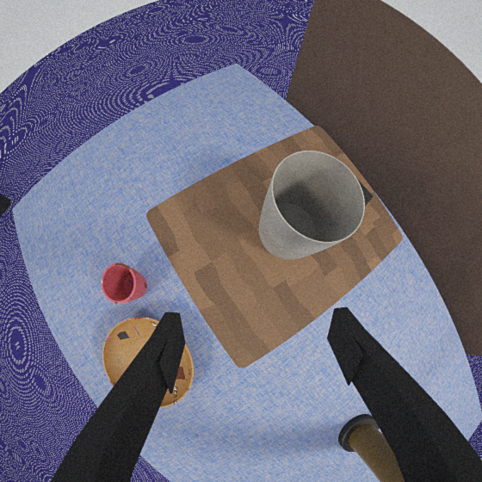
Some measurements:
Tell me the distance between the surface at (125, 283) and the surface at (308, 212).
approx. 34.9 cm
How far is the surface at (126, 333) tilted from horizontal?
approx. 42 deg
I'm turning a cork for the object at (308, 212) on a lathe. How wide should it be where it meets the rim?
approx. 11.6 cm
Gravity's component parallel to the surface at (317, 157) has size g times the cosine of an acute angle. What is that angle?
approx. 0 deg
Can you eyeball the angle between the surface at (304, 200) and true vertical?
approx. 4 deg
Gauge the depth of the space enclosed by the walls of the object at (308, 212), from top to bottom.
approx. 15.4 cm
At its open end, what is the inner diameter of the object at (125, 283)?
approx. 5.3 cm
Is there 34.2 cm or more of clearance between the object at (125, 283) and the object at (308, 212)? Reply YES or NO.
NO
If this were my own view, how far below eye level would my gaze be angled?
approx. 76 deg
